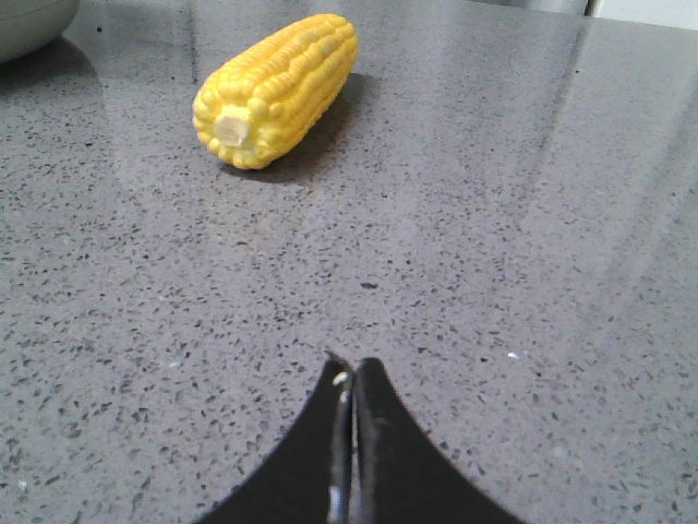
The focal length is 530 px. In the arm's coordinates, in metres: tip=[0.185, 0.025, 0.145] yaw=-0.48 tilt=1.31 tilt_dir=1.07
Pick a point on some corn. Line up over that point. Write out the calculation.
Corn: at (257, 104)
Going straight down, the gripper lands at: (346, 489)
Offset right in the picture ≈ -0.039 m
Offset up in the picture ≈ 0.147 m
Picture right, in the arm's axes = (cos(yaw), sin(yaw)) = (cos(-0.48), sin(-0.48)) = (0.887, -0.462)
Picture up, in the arm's axes = (-sin(yaw), cos(yaw)) = (0.462, 0.887)
Move = offset right * picture right + offset up * picture up = -0.039 * (0.887, -0.462) + 0.147 * (0.462, 0.887) = (0.033, 0.148) m
Goal = tip + move = (0.185, 0.025) + (0.033, 0.148) = (0.218, 0.173) m
Length of the move = sqrt(0.033^2 + 0.148^2) = 0.152 m
Lined up already (within 0.02 m)? 0.152 >= 0.02, so no
